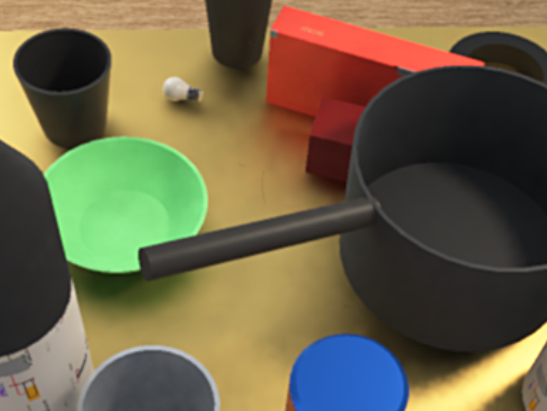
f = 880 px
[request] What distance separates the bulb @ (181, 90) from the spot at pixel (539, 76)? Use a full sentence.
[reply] From the bulb @ (181, 90) to the spot at pixel (539, 76) it is 34.3 centimeters.
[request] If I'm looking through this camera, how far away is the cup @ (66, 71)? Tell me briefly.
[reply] Measured from the camera, the cup @ (66, 71) is 78.8 centimeters away.
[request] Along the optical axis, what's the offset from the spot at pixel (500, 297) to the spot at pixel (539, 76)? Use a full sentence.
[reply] The range offset of the spot at pixel (539, 76) beyond the spot at pixel (500, 297) is 24.2 centimeters.
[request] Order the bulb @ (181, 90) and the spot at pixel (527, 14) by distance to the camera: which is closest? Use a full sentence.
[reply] Measured from the camera, the closer of the bulb @ (181, 90) and the spot at pixel (527, 14) is the bulb @ (181, 90).
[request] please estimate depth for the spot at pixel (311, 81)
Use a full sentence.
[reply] Measured from the camera, the spot at pixel (311, 81) is 79.0 centimeters away.
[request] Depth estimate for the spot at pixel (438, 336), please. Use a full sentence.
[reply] Seen from the camera, the spot at pixel (438, 336) lies at a depth of 66.2 centimeters.
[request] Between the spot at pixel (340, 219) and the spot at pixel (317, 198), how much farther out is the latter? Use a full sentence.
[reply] The front-to-back separation from the spot at pixel (340, 219) back to the spot at pixel (317, 198) is 16.2 centimeters.
